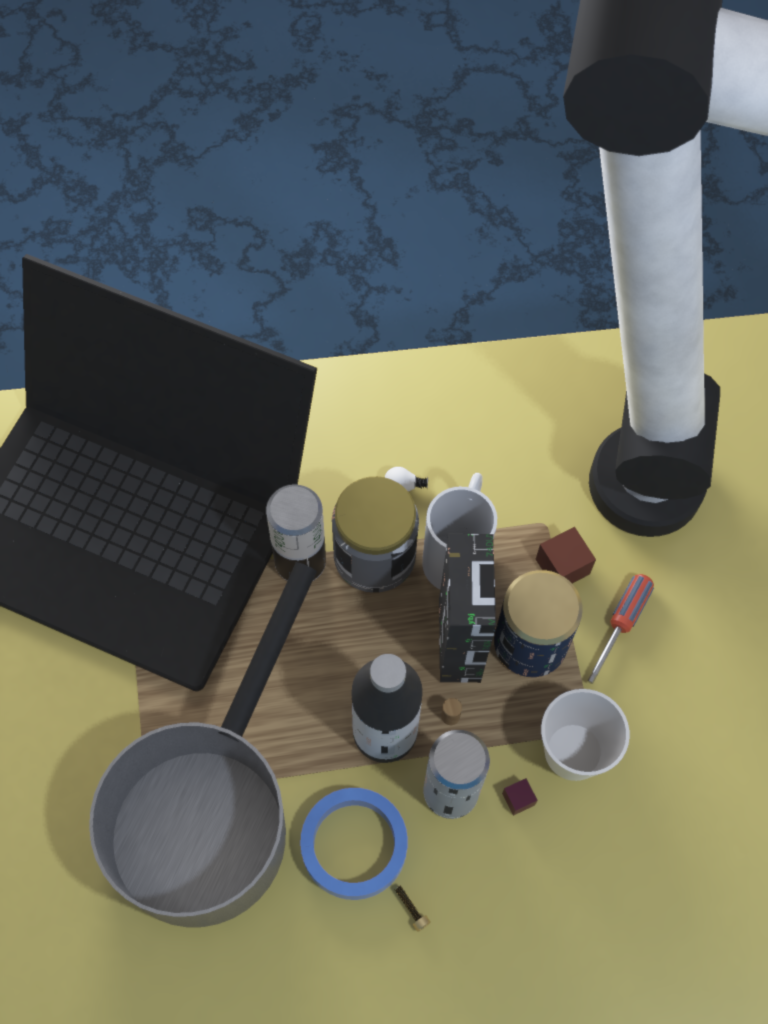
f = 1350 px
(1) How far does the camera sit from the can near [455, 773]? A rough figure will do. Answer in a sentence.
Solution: From the viewpoint of this photo, the can near [455, 773] is 1.2 m away.
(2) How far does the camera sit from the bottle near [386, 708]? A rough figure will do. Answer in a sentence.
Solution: From the viewpoint of this photo, the bottle near [386, 708] is 1.2 m away.
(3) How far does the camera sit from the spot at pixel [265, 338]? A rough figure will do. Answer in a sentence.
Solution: From the viewpoint of this photo, the spot at pixel [265, 338] is 2.3 m away.
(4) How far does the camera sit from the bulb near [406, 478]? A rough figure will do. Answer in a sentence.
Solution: From the viewpoint of this photo, the bulb near [406, 478] is 1.4 m away.
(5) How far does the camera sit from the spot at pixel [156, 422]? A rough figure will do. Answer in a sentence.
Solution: From the viewpoint of this photo, the spot at pixel [156, 422] is 1.4 m away.
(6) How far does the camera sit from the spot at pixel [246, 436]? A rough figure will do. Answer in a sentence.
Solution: From the viewpoint of this photo, the spot at pixel [246, 436] is 1.4 m away.
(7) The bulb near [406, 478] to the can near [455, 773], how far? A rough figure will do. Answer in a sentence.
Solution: The 3D distance between the bulb near [406, 478] and the can near [455, 773] comes to 0.4 m.
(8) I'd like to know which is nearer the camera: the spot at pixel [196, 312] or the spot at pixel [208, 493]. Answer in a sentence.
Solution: Measured from the camera, the closer of the spot at pixel [196, 312] and the spot at pixel [208, 493] is the spot at pixel [208, 493].
